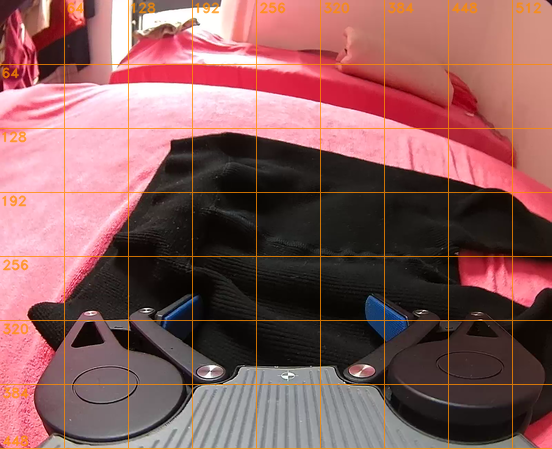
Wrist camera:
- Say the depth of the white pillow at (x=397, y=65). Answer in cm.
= 78.0
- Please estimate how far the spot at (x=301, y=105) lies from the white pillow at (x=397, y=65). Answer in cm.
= 71.0
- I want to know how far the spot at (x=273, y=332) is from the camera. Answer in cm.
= 12.7
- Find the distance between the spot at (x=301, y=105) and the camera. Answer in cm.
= 40.6
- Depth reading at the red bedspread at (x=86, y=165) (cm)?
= 22.3
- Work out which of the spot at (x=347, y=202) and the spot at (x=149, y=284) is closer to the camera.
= spot at (x=149, y=284)
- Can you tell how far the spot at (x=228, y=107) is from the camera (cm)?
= 35.7
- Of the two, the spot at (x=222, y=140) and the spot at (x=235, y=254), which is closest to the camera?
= spot at (x=235, y=254)
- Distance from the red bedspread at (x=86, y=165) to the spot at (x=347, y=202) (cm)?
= 28.7
